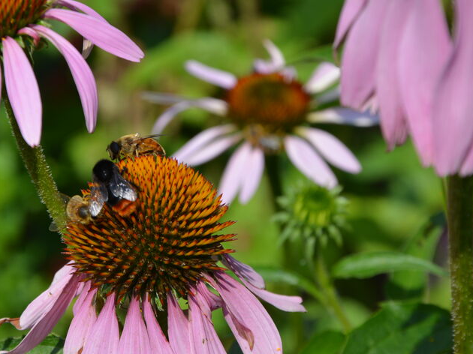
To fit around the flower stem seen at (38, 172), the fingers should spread 5 mm.
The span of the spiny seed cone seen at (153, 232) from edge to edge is 36 mm.
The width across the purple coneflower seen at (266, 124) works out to 82 mm.
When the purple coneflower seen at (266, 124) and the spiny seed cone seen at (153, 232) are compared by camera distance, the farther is the purple coneflower.
